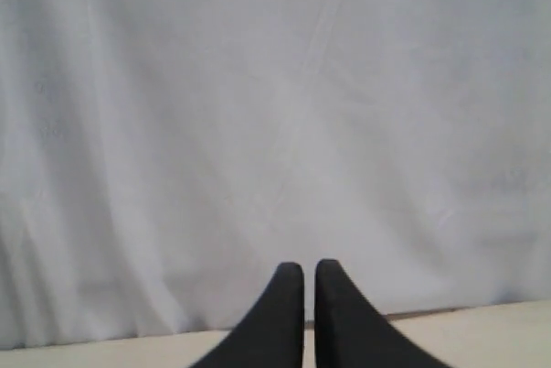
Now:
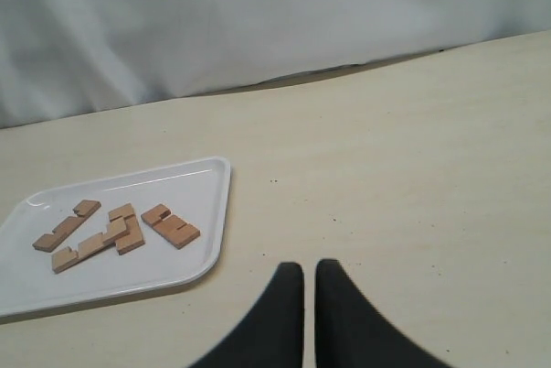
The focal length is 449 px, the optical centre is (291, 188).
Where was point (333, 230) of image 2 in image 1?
out of view
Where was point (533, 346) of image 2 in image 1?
out of view
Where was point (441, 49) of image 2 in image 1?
[453, 309]
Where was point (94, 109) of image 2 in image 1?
[138, 334]
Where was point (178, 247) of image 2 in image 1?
out of view
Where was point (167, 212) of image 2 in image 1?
out of view
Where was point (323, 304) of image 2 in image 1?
on the gripper
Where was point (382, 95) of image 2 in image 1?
hidden
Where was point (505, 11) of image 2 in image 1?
[506, 281]
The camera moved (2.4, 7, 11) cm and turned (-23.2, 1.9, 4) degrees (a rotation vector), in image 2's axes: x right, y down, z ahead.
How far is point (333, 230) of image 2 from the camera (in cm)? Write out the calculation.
In image 1: out of view, so can't triangulate
Depth ≈ 39.8 cm
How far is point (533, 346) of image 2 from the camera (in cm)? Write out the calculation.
In image 1: out of view, so can't triangulate
Depth ≈ 27.7 cm
